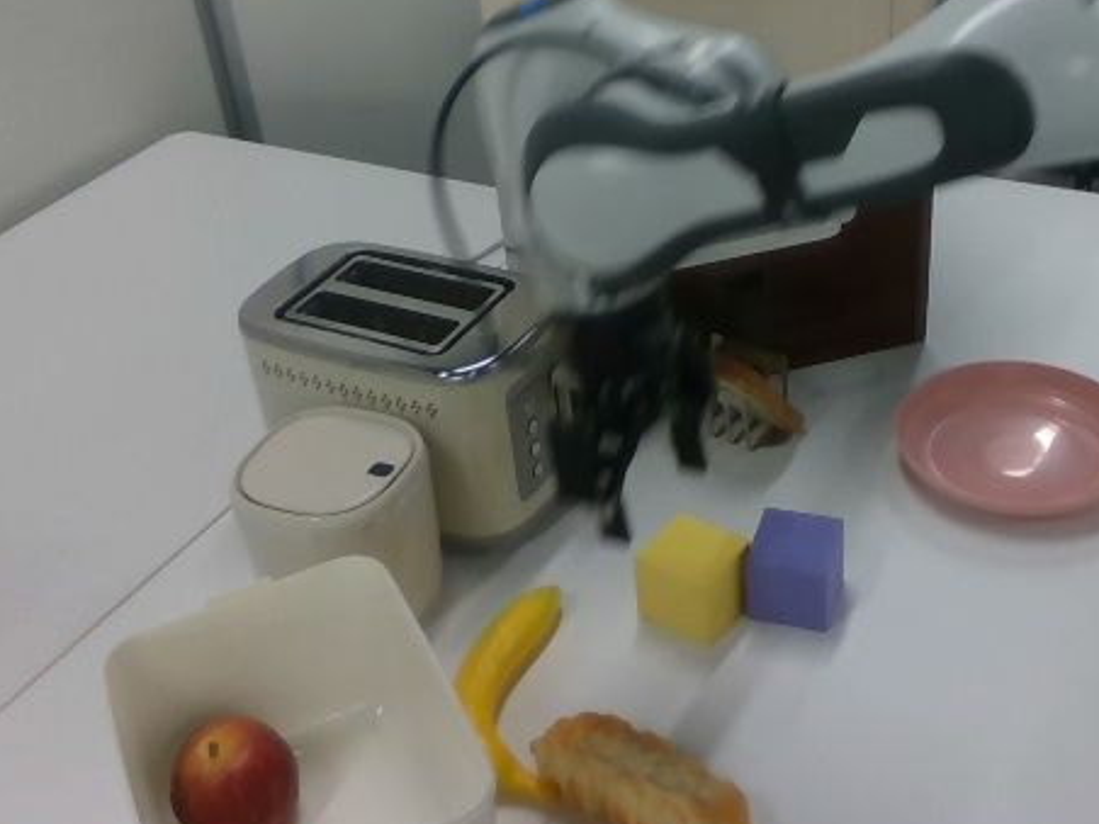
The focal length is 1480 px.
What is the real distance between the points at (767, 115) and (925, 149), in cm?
7.2
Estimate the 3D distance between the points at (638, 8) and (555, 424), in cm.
25.4
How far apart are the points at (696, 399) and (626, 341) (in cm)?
11.4
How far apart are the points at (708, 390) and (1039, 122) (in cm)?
39.6
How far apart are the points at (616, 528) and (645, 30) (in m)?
0.320
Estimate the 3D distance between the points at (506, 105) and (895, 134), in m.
0.256
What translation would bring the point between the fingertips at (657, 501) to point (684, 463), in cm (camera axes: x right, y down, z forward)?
1.9, -2.3, 3.1
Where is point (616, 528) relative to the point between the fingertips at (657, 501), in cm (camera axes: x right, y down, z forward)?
-2.8, 1.1, -4.6
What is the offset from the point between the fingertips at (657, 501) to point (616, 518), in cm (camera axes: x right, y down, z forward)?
-2.8, 0.5, -4.7
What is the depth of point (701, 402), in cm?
98.8
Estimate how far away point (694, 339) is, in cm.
97.3
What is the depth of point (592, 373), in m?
0.901
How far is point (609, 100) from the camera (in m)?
0.724
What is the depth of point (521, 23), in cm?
80.3
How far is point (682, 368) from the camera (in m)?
0.993
